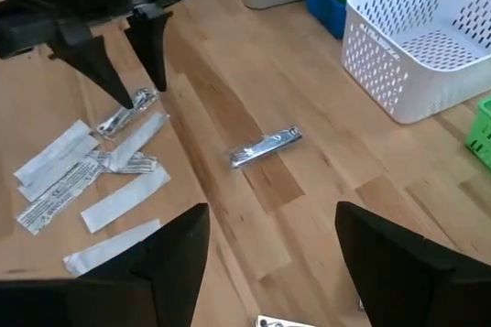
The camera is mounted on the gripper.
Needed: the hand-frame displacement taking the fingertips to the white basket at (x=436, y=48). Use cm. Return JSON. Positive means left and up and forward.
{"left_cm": -23.7, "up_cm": 6.0, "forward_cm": 32.3}
